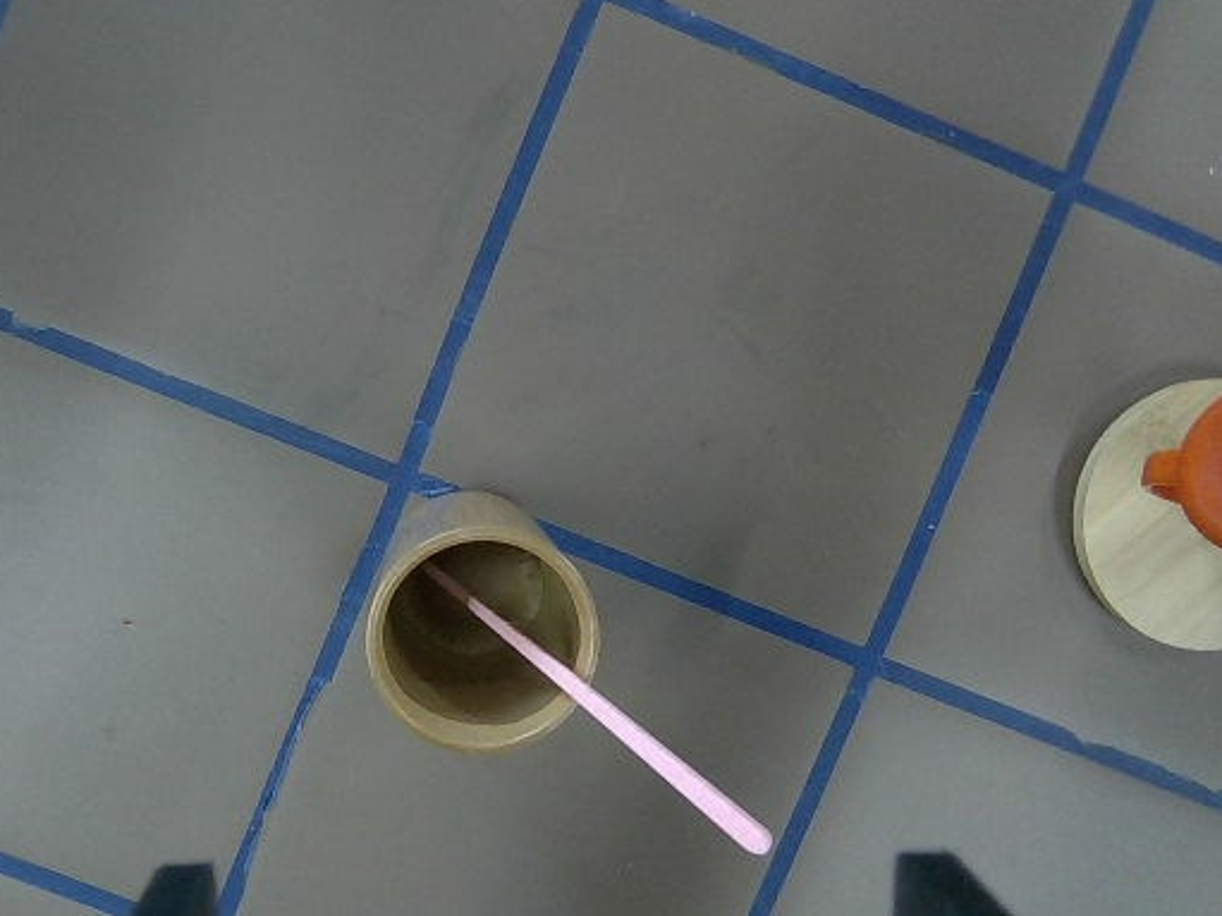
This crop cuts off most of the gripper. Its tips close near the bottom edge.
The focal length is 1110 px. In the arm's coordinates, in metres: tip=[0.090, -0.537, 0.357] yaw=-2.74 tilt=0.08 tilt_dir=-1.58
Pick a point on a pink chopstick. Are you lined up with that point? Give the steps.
Pink chopstick: pixel (687, 780)
Going straight down, the gripper lands at: (478, 612)
Error right in the picture ≈ 0.059 m
Error up in the picture ≈ -0.038 m
Picture right, in the arm's axes = (cos(yaw), sin(yaw)) = (cos(-2.74), sin(-2.74)) = (-0.920, -0.391)
Picture up, in the arm's axes = (-sin(yaw), cos(yaw)) = (0.391, -0.920)
Move = error right × picture right + error up × picture up = 0.059 × (-0.920, -0.391) + (-0.038) × (0.391, -0.920) = (-0.069, 0.012) m
New position = tip + move = (0.090, -0.537) + (-0.069, 0.012) = (0.021, -0.525) m
Distance to move = √((-0.069)² + 0.012²) = 0.070 m
Lined up (within 0.02 m)? 0.070 ≥ 0.02, so no
